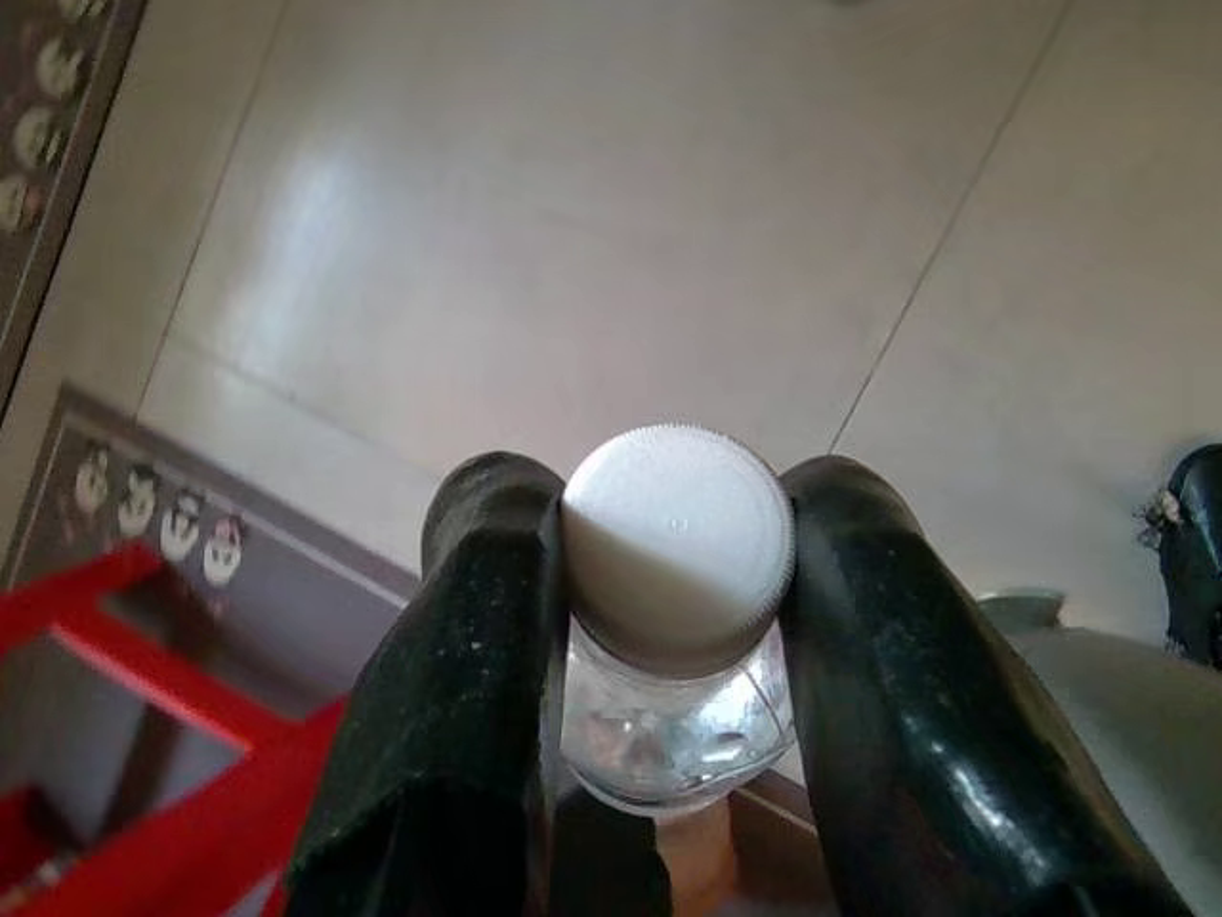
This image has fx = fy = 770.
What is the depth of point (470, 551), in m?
0.07
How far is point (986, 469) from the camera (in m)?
0.61
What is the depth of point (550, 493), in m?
0.09
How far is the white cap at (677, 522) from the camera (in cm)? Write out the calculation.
Physical size ≈ 2.8 cm
Edges: (677, 426), (677, 677)
Size in pixels = 677 - 426 = 251 px
Distance = focal length × physical size / size in pixels = 770 × 2.8 / 251 = 8.6 cm
